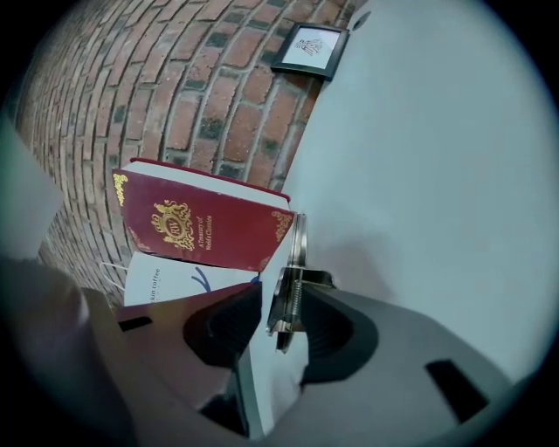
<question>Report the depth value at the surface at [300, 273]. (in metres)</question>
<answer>0.106m or so.</answer>
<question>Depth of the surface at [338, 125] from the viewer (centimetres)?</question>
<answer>Around 12.9cm.</answer>
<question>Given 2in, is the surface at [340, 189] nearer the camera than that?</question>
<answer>No.</answer>
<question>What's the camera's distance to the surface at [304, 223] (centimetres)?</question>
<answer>14.4cm.</answer>
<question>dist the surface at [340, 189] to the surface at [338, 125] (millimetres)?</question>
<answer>Around 87mm, point to point.</answer>
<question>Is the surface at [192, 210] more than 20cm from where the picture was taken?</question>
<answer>No.</answer>
